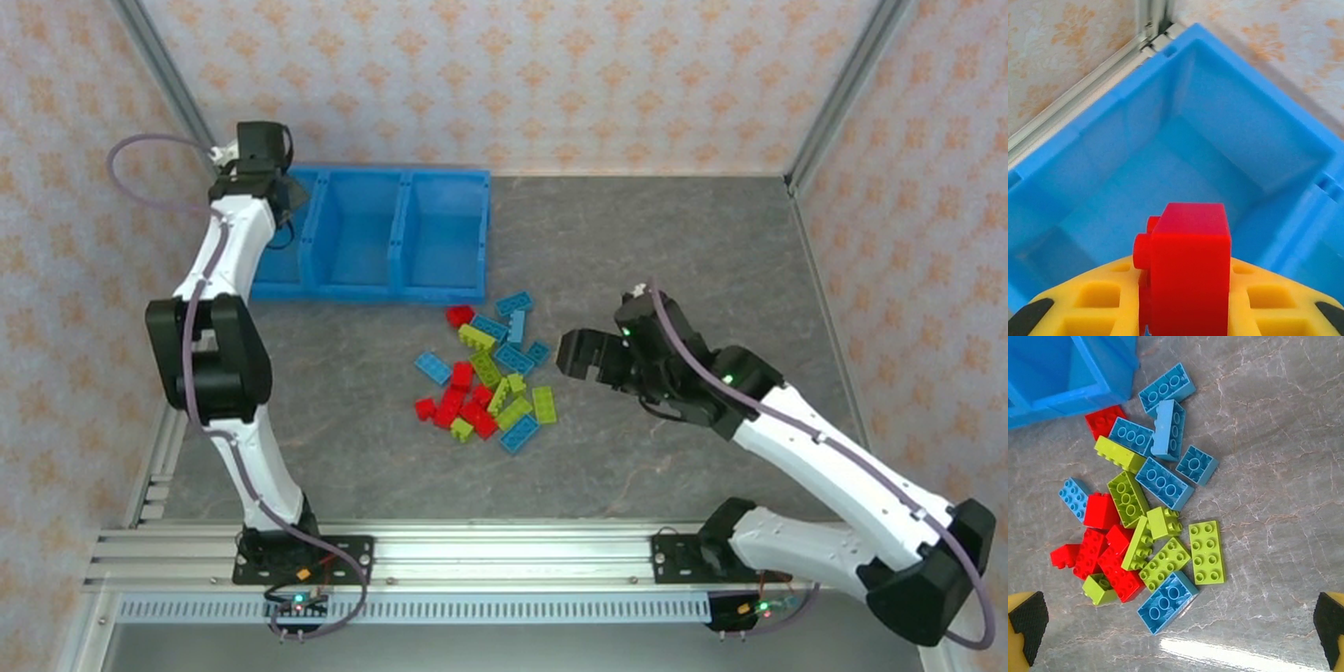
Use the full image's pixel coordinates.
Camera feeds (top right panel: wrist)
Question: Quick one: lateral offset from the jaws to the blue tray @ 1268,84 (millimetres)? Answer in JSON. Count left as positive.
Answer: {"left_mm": -61}

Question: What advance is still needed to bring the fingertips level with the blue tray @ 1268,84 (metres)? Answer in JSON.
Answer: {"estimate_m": 0.140}

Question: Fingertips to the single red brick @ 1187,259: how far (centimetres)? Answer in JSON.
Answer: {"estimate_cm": 4.0}

